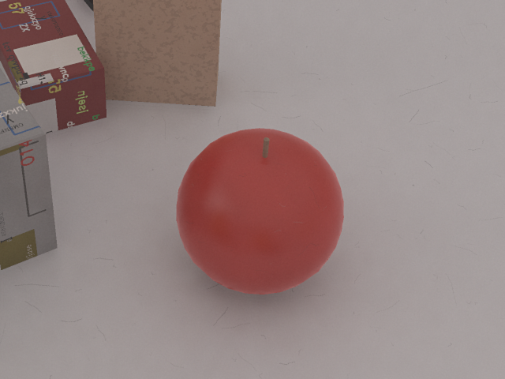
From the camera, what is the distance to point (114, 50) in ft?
1.969

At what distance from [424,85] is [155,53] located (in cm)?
16.0

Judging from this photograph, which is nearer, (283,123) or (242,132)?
(242,132)

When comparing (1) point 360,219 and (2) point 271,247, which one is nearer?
(2) point 271,247

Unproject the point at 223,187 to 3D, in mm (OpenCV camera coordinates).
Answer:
(-13, -1, 493)

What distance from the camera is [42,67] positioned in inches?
23.07

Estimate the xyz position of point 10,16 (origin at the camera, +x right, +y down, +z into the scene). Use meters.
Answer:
(-0.132, -0.095, 0.614)

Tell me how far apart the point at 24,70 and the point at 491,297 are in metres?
0.264

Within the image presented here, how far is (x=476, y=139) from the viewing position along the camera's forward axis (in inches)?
24.47

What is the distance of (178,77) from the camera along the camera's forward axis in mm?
612

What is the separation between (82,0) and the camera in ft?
2.255

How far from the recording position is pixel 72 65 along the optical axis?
1.930 ft

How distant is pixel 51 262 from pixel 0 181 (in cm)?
6.2

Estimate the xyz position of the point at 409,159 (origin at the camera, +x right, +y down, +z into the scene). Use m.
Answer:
(0.085, -0.016, 0.608)

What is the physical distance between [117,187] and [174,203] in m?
0.032

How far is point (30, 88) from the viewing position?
0.577 m

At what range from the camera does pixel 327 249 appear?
50.9cm

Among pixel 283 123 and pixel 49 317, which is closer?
pixel 49 317

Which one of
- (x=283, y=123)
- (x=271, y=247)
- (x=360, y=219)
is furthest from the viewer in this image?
(x=283, y=123)

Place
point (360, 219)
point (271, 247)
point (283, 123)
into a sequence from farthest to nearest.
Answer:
point (283, 123) → point (360, 219) → point (271, 247)

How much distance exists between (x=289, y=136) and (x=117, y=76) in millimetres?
137

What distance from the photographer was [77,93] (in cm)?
59.4

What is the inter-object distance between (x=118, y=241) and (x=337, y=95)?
0.533 feet
